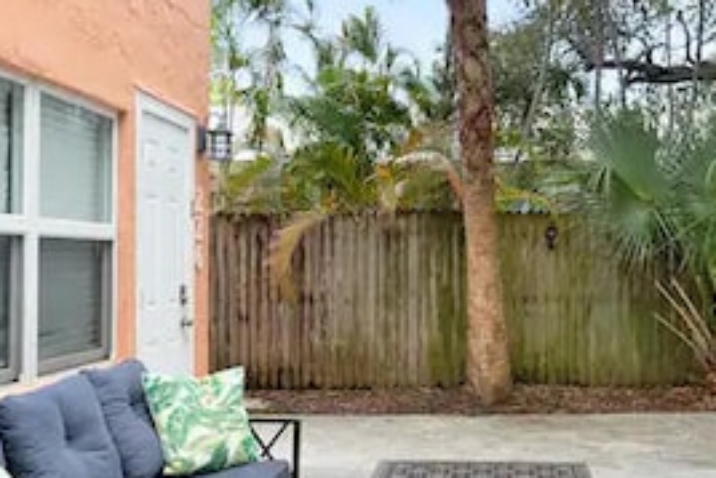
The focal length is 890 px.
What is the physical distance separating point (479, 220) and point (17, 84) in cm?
441

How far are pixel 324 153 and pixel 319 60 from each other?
353 inches

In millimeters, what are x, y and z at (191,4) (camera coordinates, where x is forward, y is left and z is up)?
(6282, 1069, 1558)

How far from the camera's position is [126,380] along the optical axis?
14.3 feet

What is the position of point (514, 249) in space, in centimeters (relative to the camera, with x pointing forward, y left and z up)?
(875, -157, -11)

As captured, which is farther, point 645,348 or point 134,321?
point 645,348

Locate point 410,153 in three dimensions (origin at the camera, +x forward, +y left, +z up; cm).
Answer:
(861, -53, 81)

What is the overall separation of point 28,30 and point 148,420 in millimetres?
1779

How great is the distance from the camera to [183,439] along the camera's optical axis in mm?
4223

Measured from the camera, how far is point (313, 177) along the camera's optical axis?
912 cm

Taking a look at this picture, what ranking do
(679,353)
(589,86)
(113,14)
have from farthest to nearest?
(589,86) → (679,353) → (113,14)

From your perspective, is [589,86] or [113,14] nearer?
[113,14]

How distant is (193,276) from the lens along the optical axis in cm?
639

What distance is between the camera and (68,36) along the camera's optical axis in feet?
14.6

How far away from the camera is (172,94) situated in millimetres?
5927

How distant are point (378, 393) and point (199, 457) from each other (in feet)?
15.3

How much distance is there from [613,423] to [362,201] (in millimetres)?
3265

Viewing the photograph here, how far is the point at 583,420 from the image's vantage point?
7.47 m

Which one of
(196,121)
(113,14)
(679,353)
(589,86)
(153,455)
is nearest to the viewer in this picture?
(153,455)

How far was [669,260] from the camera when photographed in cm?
837

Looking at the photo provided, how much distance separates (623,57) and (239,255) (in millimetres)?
5474

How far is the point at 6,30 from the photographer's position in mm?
3931

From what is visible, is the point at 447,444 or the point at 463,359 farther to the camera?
the point at 463,359
